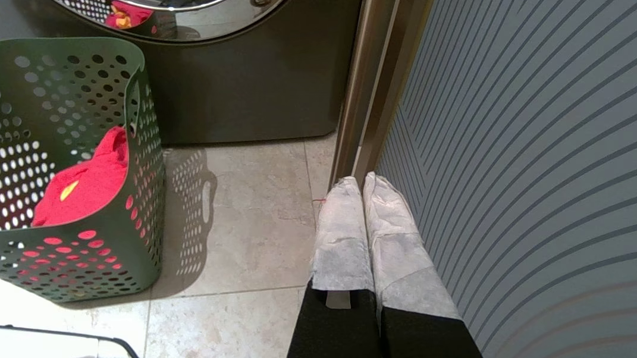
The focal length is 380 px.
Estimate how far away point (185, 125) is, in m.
0.92
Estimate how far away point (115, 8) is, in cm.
66.9
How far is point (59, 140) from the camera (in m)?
0.81
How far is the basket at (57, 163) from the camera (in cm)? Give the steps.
Real size ~ 47.8 cm
Edge pixels: (57, 38), (57, 302)
Size in the image = 302 - 38 = 264 px
Distance from the camera = focal length * real size / size in the image = 380 * 47.8 / 264 = 68.8 cm
